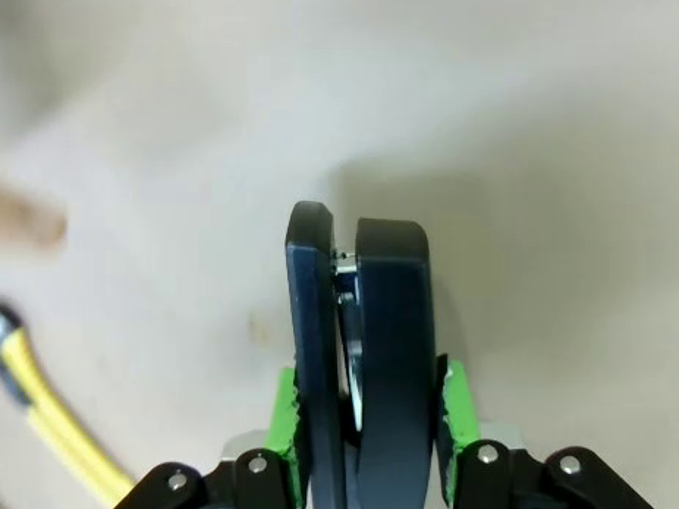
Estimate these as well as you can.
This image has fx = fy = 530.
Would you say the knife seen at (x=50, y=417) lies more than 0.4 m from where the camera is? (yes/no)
No.
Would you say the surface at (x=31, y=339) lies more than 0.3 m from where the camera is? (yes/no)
No.
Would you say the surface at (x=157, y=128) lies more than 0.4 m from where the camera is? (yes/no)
No.
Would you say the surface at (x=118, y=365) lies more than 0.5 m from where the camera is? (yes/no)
No.
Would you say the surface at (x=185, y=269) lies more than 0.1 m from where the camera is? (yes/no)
Yes.
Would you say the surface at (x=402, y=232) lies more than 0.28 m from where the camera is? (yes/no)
No.
